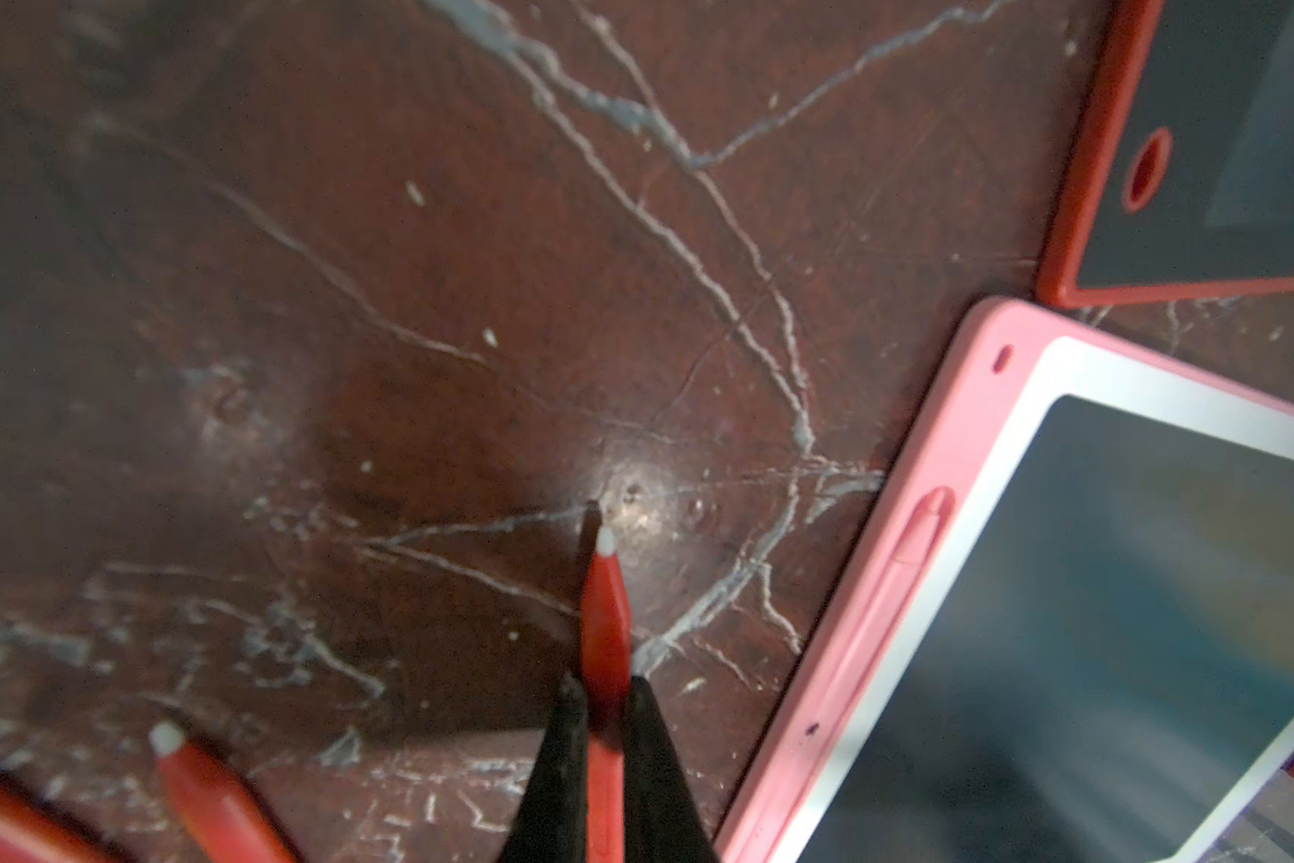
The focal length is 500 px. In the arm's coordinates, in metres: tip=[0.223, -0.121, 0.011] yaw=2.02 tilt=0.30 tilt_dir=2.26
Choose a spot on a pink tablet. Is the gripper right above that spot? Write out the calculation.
Pink tablet: pixel (958, 446)
Where the gripper would land: (604, 696)
Offset right in the picture ≈ 0.066 m
Offset up in the picture ≈ 0.042 m
Picture right, in the arm's axes = (cos(yaw), sin(yaw)) = (cos(2.02), sin(2.02)) = (-0.434, 0.901)
Picture up, in the arm's axes = (-sin(yaw), cos(yaw)) = (-0.901, -0.434)
Move = offset right * picture right + offset up * picture up = 0.066 * (-0.434, 0.901) + 0.042 * (-0.901, -0.434) = (-0.066, 0.041) m
Target = tip + move = (0.223, -0.121) + (-0.066, 0.041) = (0.157, -0.080) m
Distance to move = sqrt((-0.066)^2 + 0.041^2) = 0.078 m
Lined up (within 0.02 m)? 0.078 >= 0.02, so no
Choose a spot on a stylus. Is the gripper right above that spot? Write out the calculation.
Stylus: pixel (604, 608)
Where the gripper would land: (604, 696)
Offset right in the picture ≈ -0.001 m
Offset up in the picture ≈ 0.023 m
Picture right, in the arm's axes = (cos(yaw), sin(yaw)) = (cos(2.02), sin(2.02)) = (-0.434, 0.901)
Picture up, in the arm's axes = (-sin(yaw), cos(yaw)) = (-0.901, -0.434)
Move = offset right * picture right + offset up * picture up = -0.001 * (-0.434, 0.901) + 0.023 * (-0.901, -0.434) = (-0.020, -0.011) m
Target = tip + move = (0.223, -0.121) + (-0.020, -0.011) = (0.203, -0.132) m
Distance to move = sqrt((-0.020)^2 + (-0.011)^2) = 0.023 m
Lined up (within 0.02 m)? 0.023 >= 0.02, so no
